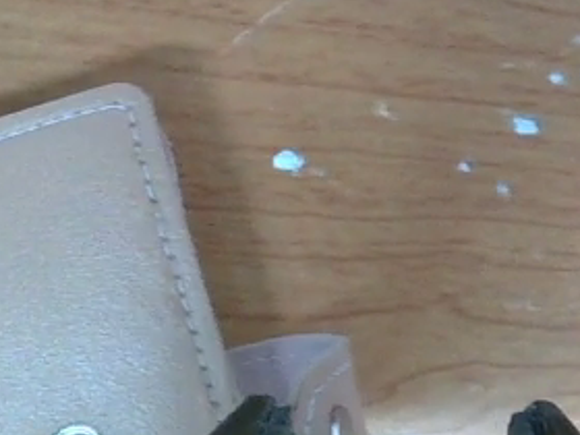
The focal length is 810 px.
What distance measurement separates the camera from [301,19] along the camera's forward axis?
5.40 inches

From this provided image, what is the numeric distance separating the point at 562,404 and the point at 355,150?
5.8cm

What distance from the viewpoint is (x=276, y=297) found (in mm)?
141

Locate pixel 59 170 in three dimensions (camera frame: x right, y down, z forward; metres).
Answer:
(-0.035, -0.007, 0.130)

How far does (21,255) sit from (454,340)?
0.234ft

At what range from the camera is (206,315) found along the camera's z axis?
13.0 cm

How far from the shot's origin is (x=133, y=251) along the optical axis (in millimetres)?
129

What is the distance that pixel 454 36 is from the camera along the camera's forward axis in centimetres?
13.6

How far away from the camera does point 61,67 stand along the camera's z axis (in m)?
0.139

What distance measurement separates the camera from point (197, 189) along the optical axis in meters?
0.140

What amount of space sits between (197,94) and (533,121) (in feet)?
0.190

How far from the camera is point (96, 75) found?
0.139m

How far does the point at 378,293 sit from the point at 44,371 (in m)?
0.054

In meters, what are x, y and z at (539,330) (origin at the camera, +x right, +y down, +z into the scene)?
(0.044, 0.020, 0.139)

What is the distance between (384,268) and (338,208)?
0.51 inches

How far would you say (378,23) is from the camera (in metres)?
0.137

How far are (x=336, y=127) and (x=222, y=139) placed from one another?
0.019 m

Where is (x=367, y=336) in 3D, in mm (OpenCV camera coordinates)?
(14, 20, 141)
